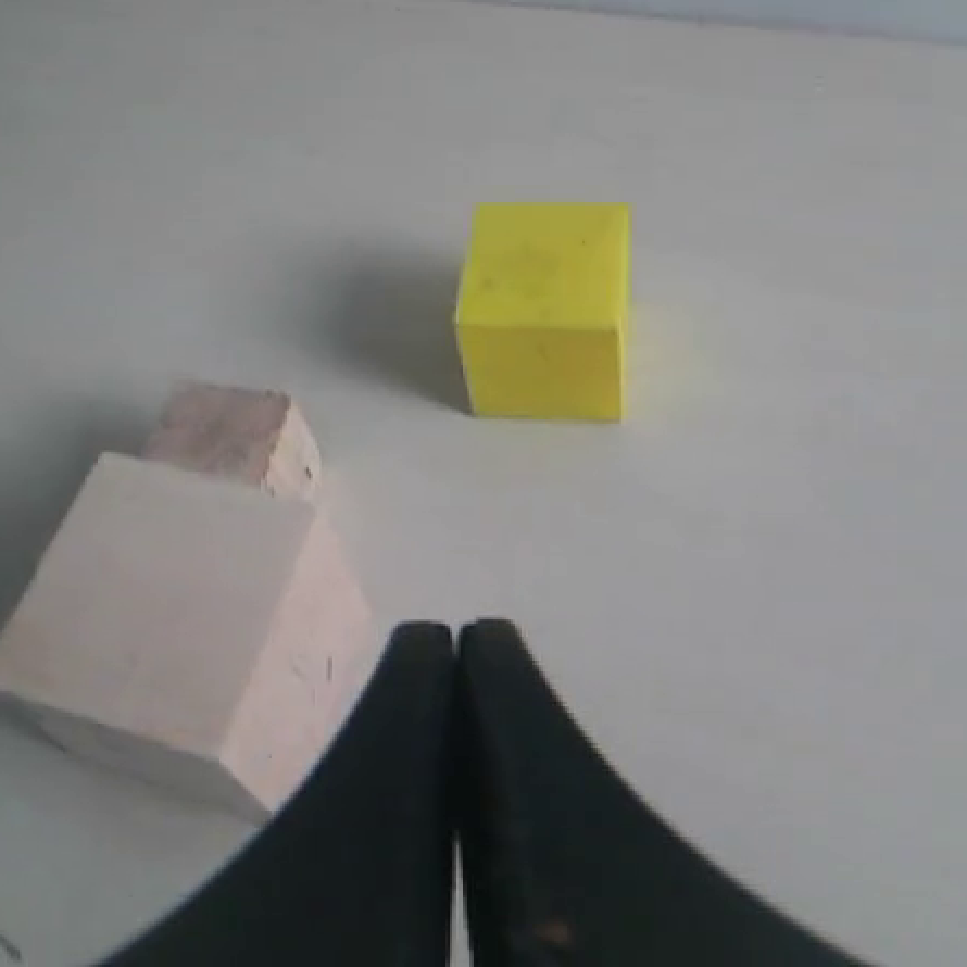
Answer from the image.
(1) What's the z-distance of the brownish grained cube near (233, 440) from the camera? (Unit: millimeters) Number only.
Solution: 389
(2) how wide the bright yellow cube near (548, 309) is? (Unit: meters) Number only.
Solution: 0.063
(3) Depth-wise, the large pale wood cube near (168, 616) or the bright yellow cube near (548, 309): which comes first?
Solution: large pale wood cube
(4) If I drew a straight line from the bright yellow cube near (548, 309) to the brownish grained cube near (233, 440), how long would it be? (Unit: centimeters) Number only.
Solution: 12.4
